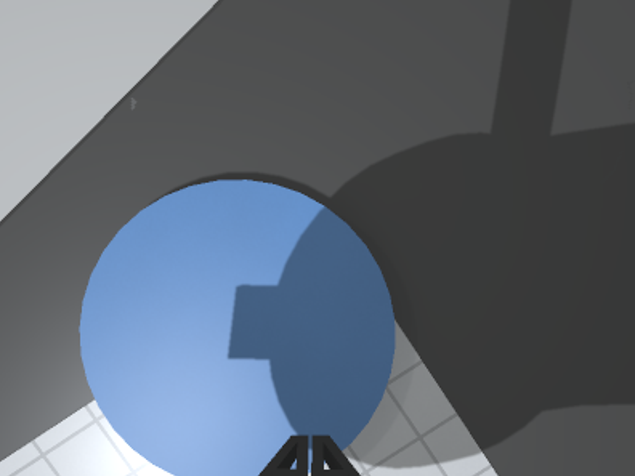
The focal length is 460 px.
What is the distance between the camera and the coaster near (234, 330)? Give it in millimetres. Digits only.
124

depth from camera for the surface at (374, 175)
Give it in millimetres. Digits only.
125

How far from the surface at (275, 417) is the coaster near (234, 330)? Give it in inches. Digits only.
1.0

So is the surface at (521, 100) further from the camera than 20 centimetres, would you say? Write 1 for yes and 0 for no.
0

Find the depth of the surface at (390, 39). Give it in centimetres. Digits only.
12.2

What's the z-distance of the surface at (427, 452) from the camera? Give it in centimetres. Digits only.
13.0

